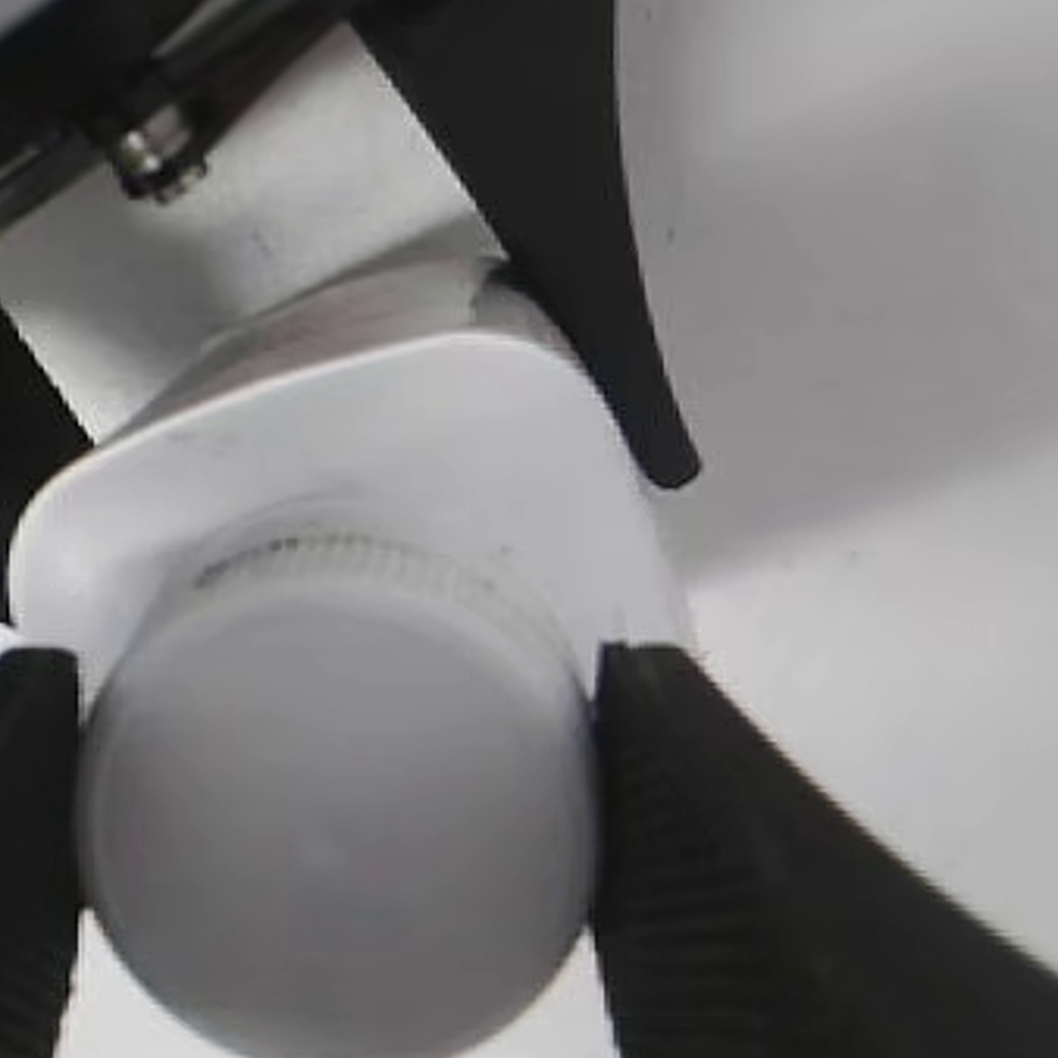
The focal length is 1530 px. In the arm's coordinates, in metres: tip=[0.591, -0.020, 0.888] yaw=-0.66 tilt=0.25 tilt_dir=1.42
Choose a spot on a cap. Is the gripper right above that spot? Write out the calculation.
Cap: at (336, 849)
Where the gripper would land: (342, 765)
Gap right in the image ≈ 0.002 m
Gap up in the image ≈ 0.005 m (measured parallel to the ground, though from here the point appears below the landing spot)
Image right, in the arm's axes = (cos(yaw), sin(yaw)) = (cos(-0.66), sin(-0.66)) = (0.790, -0.613)
Image up, in the arm's axes = (-sin(yaw), cos(yaw)) = (0.613, 0.790)
Move = gap right * image right + gap up * image up = 0.002 * (0.790, -0.613) + 0.005 * (0.613, 0.790) = (0.005, 0.003) m
Goal = tip + move = (0.591, -0.020) + (0.005, 0.003) = (0.596, -0.017) m
Distance to move = sqrt(0.005^2 + 0.003^2) = 0.006 m
Lined up (within 0.02 m)? 0.006 < 0.02, so yes
